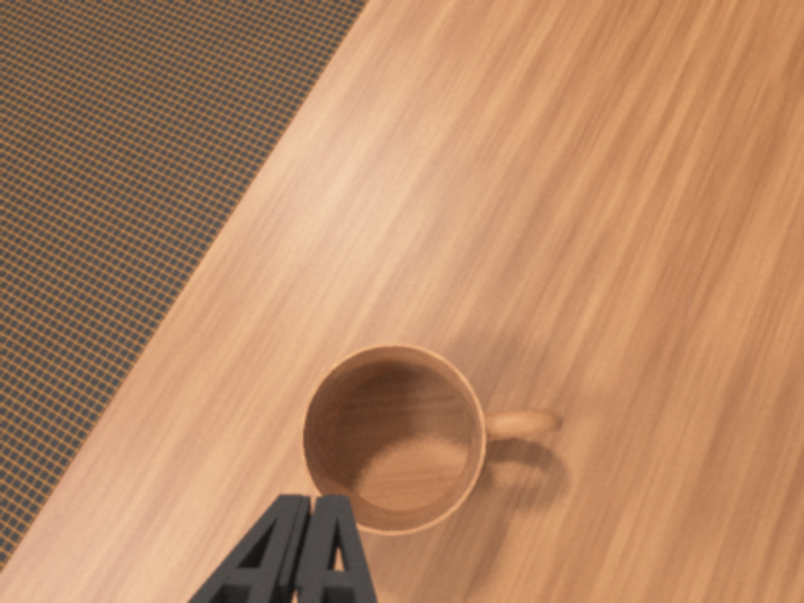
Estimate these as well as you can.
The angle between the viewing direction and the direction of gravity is 16 deg.
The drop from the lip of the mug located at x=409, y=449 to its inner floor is 2.3 inches.
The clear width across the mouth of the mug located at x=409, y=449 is 2.7 inches.
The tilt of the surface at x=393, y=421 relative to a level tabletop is 0 deg.
